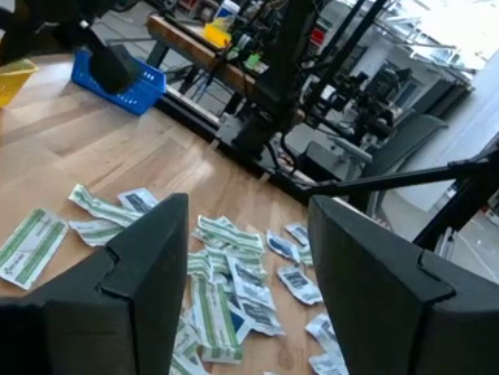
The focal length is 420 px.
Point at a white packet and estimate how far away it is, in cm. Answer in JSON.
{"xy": [302, 285], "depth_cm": 49.6}
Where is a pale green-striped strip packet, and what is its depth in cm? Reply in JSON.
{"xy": [21, 258], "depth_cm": 30.7}
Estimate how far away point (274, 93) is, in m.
0.707
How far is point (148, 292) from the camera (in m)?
0.067
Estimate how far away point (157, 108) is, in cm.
76.6
